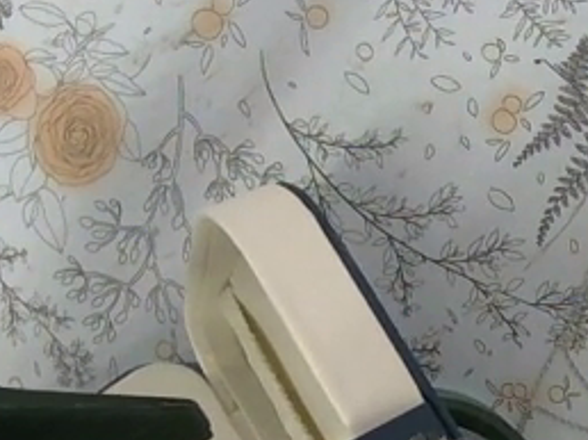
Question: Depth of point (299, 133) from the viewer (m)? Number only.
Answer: 0.330

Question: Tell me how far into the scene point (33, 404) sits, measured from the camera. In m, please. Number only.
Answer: 0.195

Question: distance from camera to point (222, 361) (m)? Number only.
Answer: 0.293

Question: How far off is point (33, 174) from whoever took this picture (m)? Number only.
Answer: 0.367

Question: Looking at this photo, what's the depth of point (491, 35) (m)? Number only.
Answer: 0.310

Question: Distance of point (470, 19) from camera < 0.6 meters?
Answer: Yes.

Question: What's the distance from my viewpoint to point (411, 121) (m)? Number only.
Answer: 0.316

